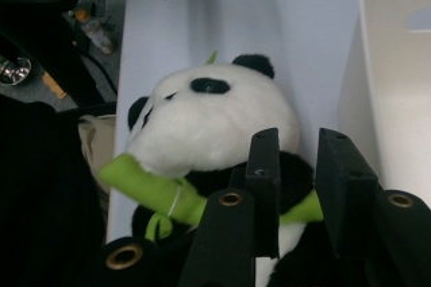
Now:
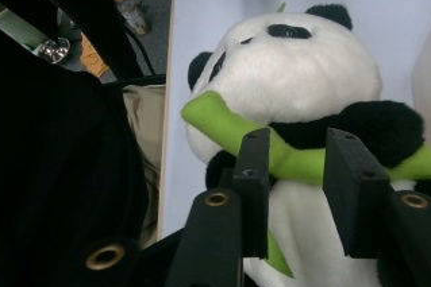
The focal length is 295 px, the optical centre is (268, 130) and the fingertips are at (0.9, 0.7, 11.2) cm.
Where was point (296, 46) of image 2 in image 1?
[211, 102]
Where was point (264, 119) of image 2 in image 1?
[184, 168]
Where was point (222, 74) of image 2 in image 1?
[147, 128]
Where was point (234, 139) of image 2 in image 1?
[146, 196]
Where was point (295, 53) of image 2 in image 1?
[209, 110]
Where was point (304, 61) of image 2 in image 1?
[217, 117]
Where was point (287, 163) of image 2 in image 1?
[194, 214]
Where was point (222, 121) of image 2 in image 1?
[133, 181]
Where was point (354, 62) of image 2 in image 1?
[266, 113]
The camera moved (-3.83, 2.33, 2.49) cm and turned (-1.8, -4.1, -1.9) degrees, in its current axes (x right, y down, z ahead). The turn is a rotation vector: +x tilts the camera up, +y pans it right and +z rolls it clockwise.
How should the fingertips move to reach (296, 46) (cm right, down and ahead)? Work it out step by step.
In image 1: (211, 102)
Lens distortion: small
Without the rotation = (211, 102) rotated by (1.8, 4.1, 1.9) degrees = (234, 91)
Disparity in x = 234 − 296 = -62 px
Pixels from centre = 234 − 268 = -34 px
Depth = (focal length × move right − pixels from centre × move ahead) / disparity = (295 × (-3.83) − (-34) × 2.49) / (-62) = (-1129.85 − (-84.66)) / (-62) = -1045.19 / (-62) = 16.9 cm
Right of the camera = (x − centre x) × depth / focal length = (296 − 268) × 16.9 / 295 = 1.6 cm
Down from the camera = (y − centre y) × depth / focal length = (46 − 130) × 16.9 / 295 = -4.8 cm
From the fingertips = (right, down, depth) − fingertips = (1.6, -4.8, 16.9) − (0.9, 0.7, 11.2) = (0.7, -5.5, 5.7) cm
Between the fingers? no
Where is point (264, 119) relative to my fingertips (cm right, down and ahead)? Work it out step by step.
In image 1: (184, 168)
Lens distortion: small
Without the rotation = (184, 168) rotated by (1.8, 4.1, 1.9) degrees = (206, 156)
Disparity in x = 206 − 264 = -58 px
Pixels from centre = 206 − 268 = -62 px
Depth = (focal length × move right − pixels from centre × move ahead) / disparity = (295 × (-3.83) − (-62) × 2.49) / (-58) = (-1129.85 − (-154.38)) / (-58) = -975.47 / (-58) = 16.8 cm
Right of the camera = (x − centre x) × depth / focal length = (264 − 268) × 16.8 / 295 = -0.2 cm
Down from the camera = (y − centre y) × depth / focal length = (119 − 130) × 16.8 / 295 = -0.6 cm
From the fingertips = (right, down, depth) − fingertips = (-0.2, -0.6, 16.8) − (0.9, 0.7, 11.2) = (-1.1, -1.3, 5.6) cm
Between the fingers? no
